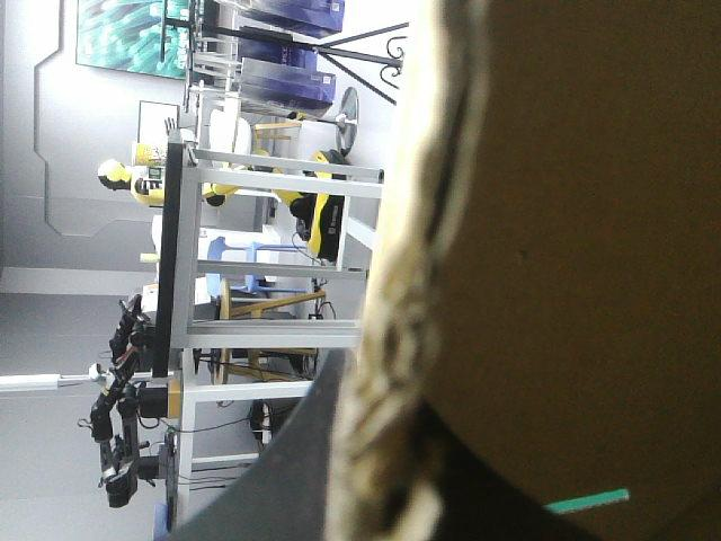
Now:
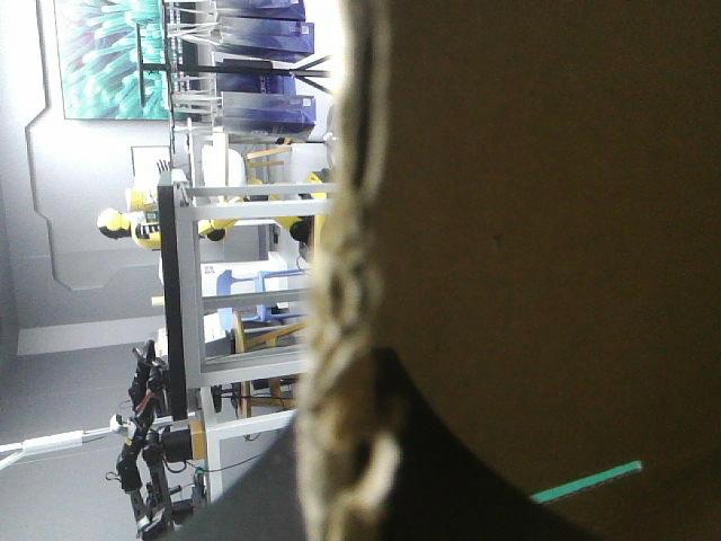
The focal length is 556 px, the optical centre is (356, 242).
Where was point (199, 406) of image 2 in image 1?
[180, 366]
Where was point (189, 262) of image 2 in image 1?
[190, 223]
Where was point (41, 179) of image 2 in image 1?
[44, 121]
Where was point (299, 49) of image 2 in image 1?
[326, 25]
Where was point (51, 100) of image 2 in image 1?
[64, 43]
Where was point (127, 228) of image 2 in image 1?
[128, 181]
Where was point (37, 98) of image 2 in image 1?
[51, 39]
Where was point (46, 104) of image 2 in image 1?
[59, 46]
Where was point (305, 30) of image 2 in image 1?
[335, 7]
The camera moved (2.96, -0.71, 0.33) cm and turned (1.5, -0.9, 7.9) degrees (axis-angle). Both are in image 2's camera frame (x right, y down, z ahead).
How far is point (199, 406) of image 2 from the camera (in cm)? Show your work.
In image 1: (180, 366)
Lens distortion: small
With the camera's turn undone = (180, 366) rotated by (-1.5, 0.9, -7.9) degrees = (208, 403)
Parallax in x = 208 - 199 = 9 px, too small to triangulate
Estimated depth ~ 212.0 cm
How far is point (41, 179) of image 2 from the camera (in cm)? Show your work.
In image 1: (44, 121)
Lens distortion: small
With the camera's turn undone = (44, 121) rotated by (-1.5, 0.9, -7.9) degrees = (44, 180)
Parallax in x = 44 - 41 = 3 px, too small to triangulate
Estimated depth ~ 495.4 cm
